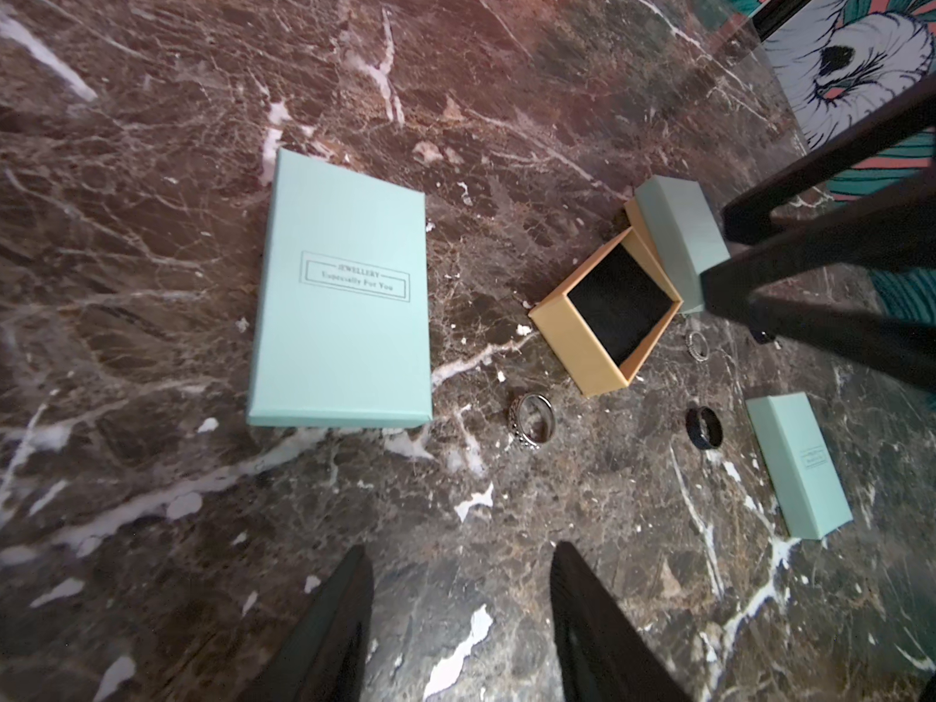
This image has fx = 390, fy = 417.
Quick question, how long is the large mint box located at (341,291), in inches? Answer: 3.2 inches.
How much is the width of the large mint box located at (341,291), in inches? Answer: 2.0 inches.
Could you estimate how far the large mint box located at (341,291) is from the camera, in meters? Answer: 0.120 meters.
